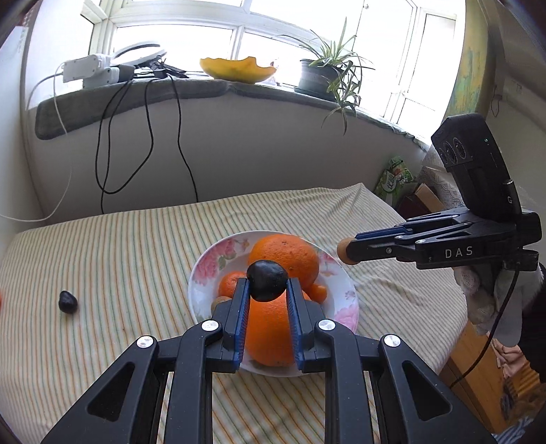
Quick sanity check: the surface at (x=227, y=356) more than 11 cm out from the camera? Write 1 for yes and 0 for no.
0

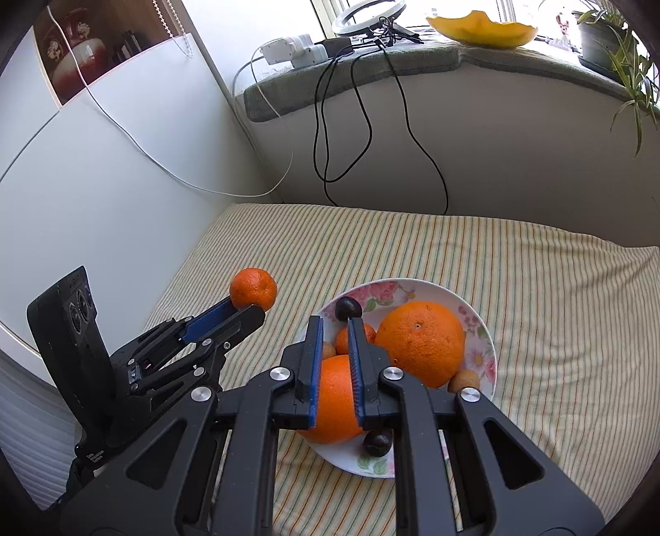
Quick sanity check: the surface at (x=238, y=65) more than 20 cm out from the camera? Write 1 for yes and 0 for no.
1

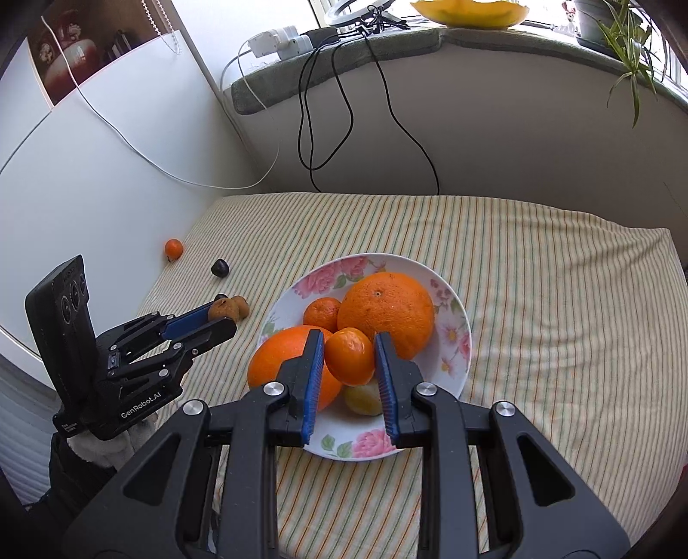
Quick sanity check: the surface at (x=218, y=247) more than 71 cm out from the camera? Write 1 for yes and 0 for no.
0

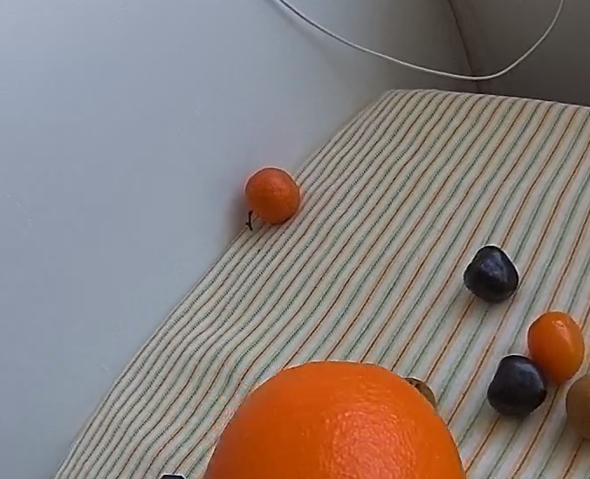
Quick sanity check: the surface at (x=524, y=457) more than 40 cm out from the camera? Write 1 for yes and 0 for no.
0

